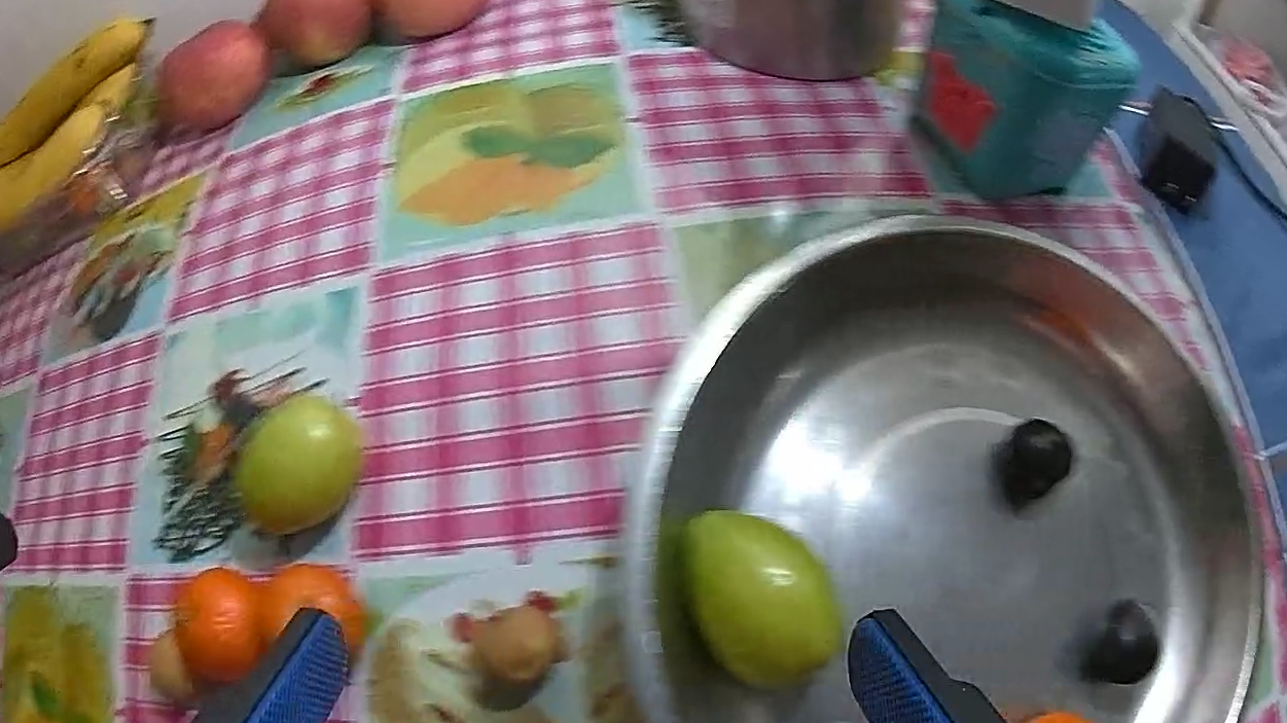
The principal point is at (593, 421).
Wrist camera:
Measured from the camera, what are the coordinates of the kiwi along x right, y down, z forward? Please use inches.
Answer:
(-0.9, 2.3, 6.7)
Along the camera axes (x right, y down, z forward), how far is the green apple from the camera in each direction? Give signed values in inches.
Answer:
(-3.7, 0.3, 7.4)
